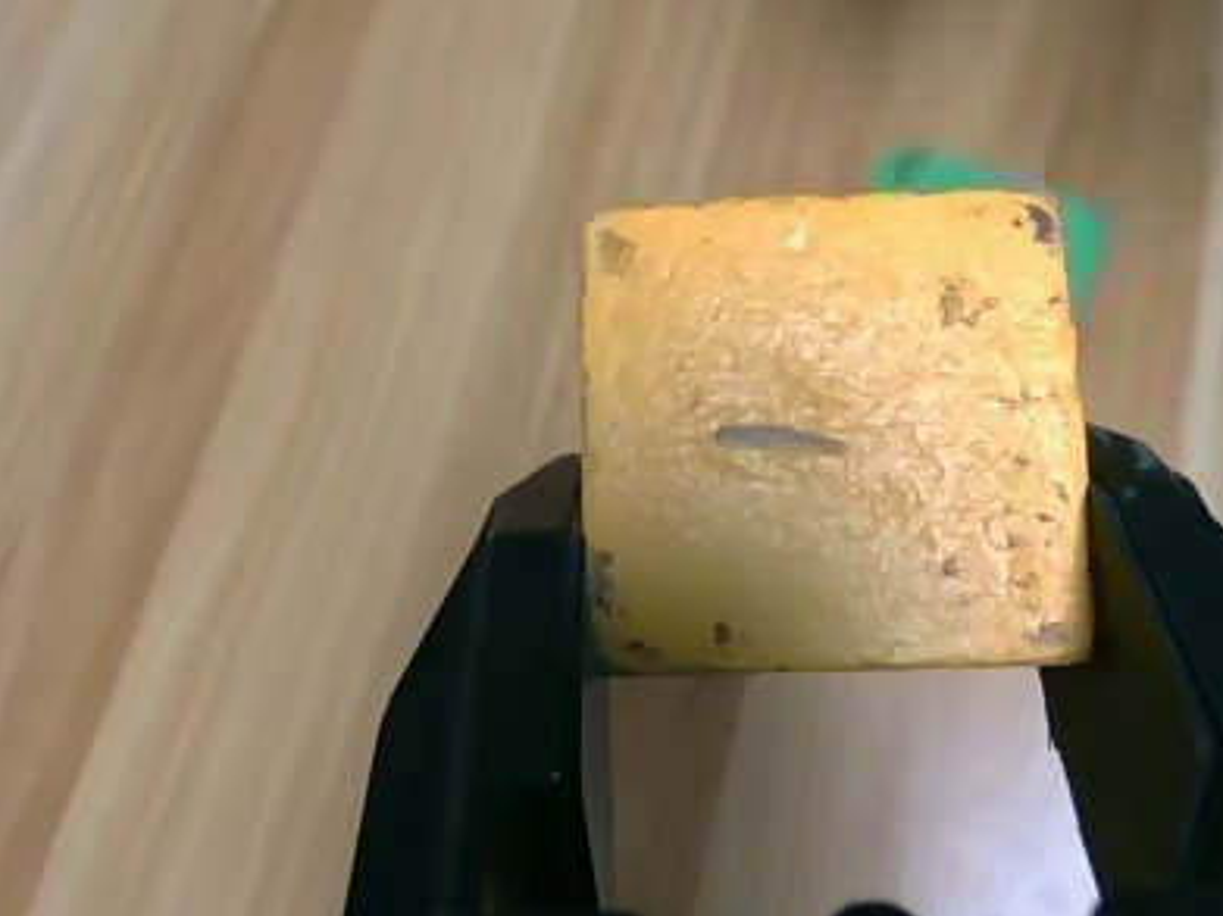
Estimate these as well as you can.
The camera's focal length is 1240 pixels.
the yellow block width (real):
1.7 in
the yellow block range from camera:
4.3 in
